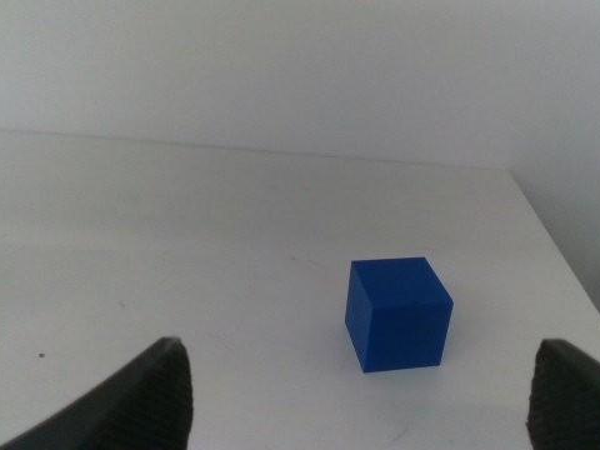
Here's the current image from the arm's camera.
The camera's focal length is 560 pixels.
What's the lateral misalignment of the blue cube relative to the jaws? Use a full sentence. In the left-right direction, the blue cube is displaced from the claw by 29 mm to the right.
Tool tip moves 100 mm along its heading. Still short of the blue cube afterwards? Yes.
